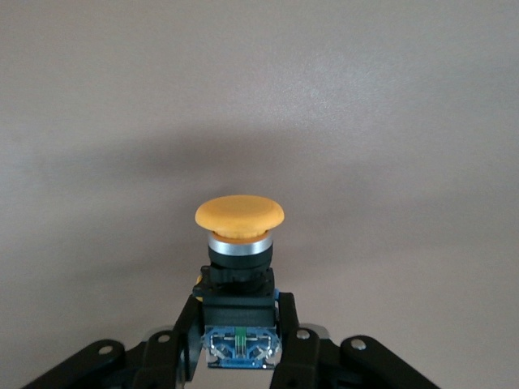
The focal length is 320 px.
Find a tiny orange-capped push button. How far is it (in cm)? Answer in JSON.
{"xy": [238, 216], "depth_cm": 13.6}
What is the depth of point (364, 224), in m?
0.232
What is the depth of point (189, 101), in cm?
21.5
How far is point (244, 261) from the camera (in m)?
0.133
